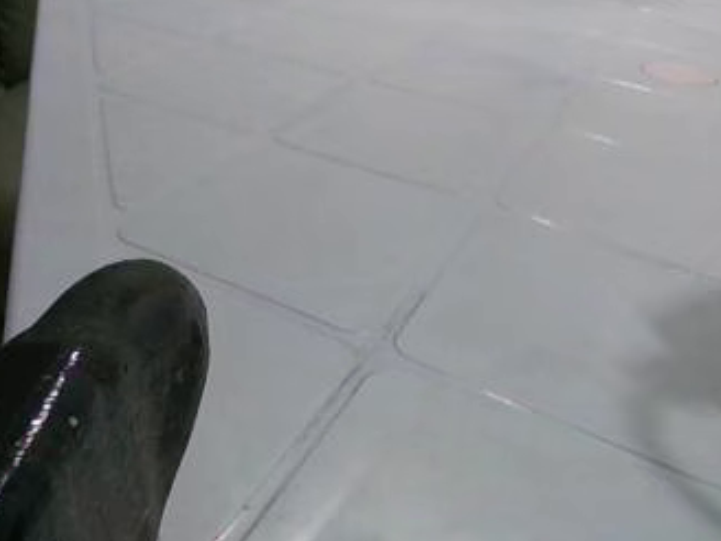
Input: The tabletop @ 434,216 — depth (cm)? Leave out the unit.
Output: 34.6
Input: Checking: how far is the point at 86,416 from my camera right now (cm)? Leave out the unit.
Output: 7.2
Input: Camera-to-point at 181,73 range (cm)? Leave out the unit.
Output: 48.8
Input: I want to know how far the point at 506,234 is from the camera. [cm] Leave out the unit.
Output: 33.6
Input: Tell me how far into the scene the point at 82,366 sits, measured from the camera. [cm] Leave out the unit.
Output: 7.5
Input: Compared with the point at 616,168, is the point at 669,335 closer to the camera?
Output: Yes
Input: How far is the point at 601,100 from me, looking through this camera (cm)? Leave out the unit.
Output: 50.2
